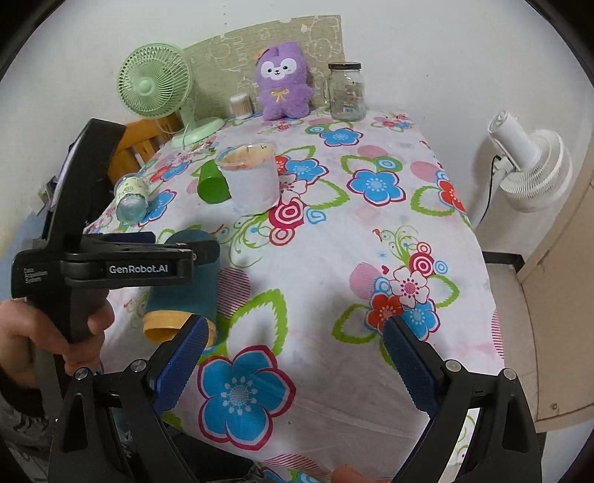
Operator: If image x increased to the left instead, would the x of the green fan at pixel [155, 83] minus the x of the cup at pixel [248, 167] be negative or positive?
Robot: positive
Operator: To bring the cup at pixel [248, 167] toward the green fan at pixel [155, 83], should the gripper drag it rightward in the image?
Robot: no
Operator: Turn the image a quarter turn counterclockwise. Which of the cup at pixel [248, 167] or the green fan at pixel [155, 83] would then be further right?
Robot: the cup
